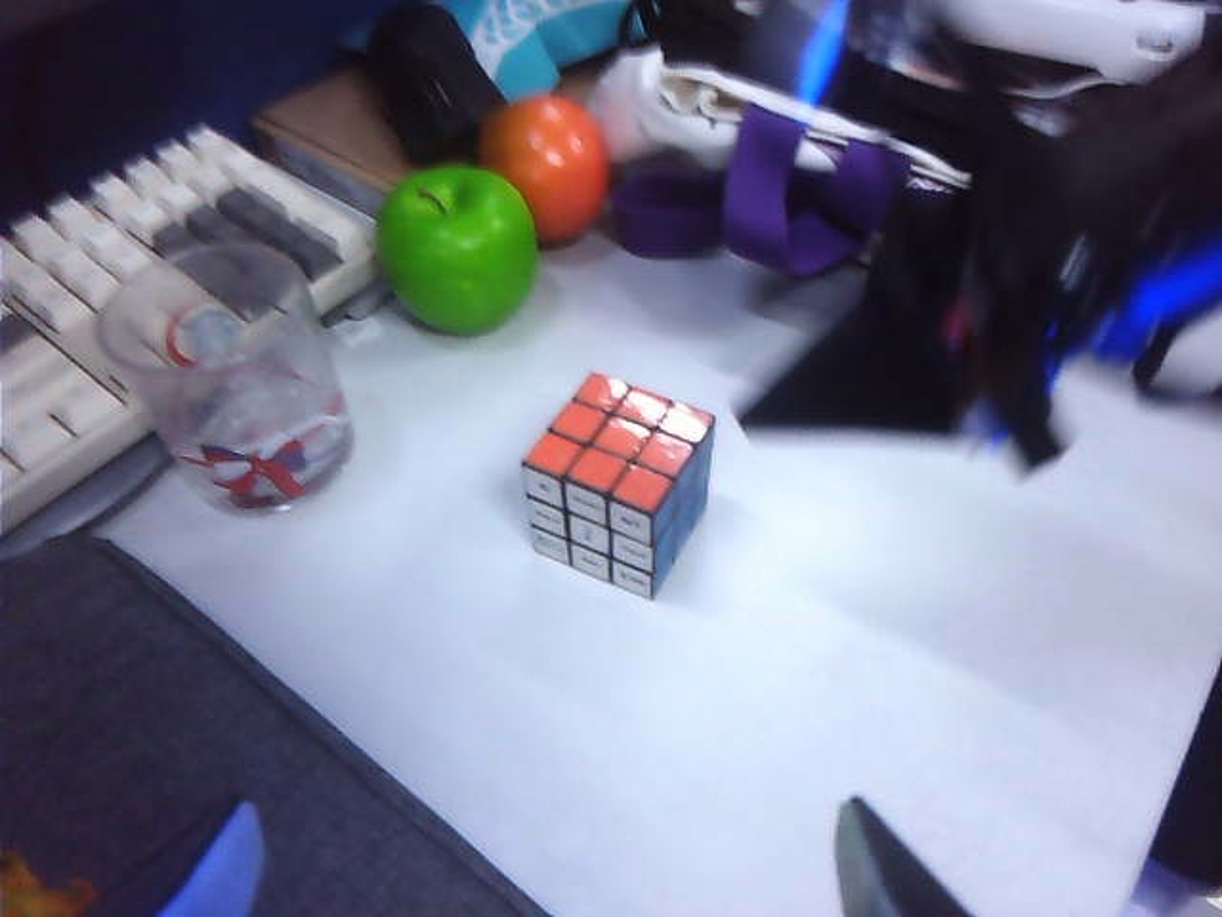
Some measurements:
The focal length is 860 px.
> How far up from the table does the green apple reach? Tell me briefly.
It's 71 mm tall.
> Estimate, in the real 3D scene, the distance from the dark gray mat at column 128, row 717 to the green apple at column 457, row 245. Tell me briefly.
Somewhere around 243 mm.
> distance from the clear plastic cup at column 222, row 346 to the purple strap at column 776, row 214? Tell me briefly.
I'd say 273 mm.
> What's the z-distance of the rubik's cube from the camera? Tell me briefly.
Looks like 324 mm.
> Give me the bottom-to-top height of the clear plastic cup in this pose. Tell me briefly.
It stands 90 mm high.
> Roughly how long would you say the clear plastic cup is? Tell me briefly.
It's about 114 mm long.
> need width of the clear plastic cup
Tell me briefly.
About 70 mm.
